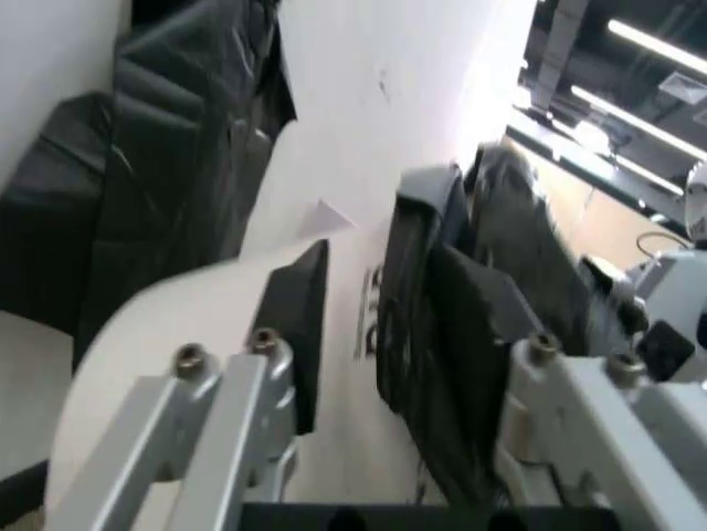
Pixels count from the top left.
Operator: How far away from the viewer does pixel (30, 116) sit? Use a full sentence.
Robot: The z-distance from the camera to pixel (30, 116) is 29.4 cm.
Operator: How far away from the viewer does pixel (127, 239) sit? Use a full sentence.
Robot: The z-distance from the camera to pixel (127, 239) is 34.2 cm.
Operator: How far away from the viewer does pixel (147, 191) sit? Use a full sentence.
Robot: The z-distance from the camera to pixel (147, 191) is 34.5 cm.
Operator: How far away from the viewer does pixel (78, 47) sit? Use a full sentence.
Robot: The z-distance from the camera to pixel (78, 47) is 30.4 cm.
